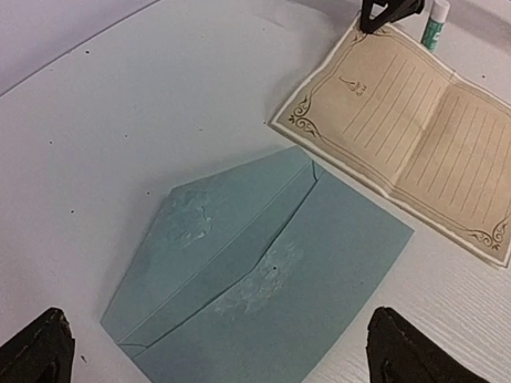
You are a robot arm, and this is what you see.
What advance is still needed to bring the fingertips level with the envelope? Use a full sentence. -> The along-axis distance from the fingertips to the envelope works out to 0.149 metres.
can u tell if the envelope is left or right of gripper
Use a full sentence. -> To reach the envelope, the hand has to go right.
